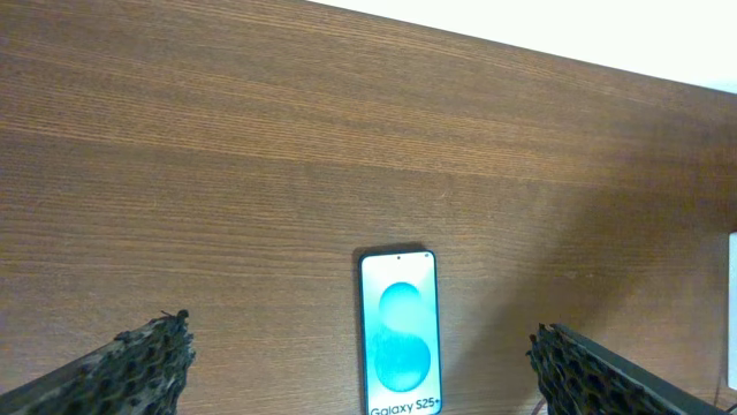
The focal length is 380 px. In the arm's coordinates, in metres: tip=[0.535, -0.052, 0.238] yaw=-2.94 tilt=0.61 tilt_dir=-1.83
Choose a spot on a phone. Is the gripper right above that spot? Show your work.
Phone: at (397, 272)
Spot straight below the gripper: (285, 267)
Gap right in the picture ≈ 0.102 m
Gap up in the picture ≈ -0.006 m
Picture right, in the arm's axes = (cos(yaw), sin(yaw)) = (cos(-2.94), sin(-2.94)) = (-0.980, -0.200)
Picture up, in the arm's axes = (-sin(yaw), cos(yaw)) = (0.200, -0.980)
Move = gap right × picture right + gap up × picture up = 0.102 × (-0.980, -0.200) + (-0.006) × (0.200, -0.980) = (-0.101, -0.015) m
Target = tip + move = (0.535, -0.052) + (-0.101, -0.015) = (0.434, -0.067) m
Distance to move = √((-0.101)² + (-0.015)²) = 0.102 m
Lined up (within 0.02 m)? 0.102 ≥ 0.02, so no
